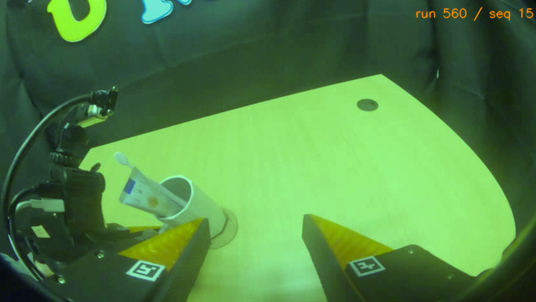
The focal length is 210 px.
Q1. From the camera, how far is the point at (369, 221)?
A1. ~27.1 cm

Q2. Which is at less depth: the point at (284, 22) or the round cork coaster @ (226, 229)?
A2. the round cork coaster @ (226, 229)

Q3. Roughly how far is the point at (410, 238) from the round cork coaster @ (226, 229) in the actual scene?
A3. ~28.9 cm

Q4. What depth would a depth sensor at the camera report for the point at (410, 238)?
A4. ~22.7 cm

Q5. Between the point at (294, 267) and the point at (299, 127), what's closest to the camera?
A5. the point at (294, 267)

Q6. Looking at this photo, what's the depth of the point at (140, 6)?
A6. ~38.5 cm

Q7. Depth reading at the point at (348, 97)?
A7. ~50.7 cm

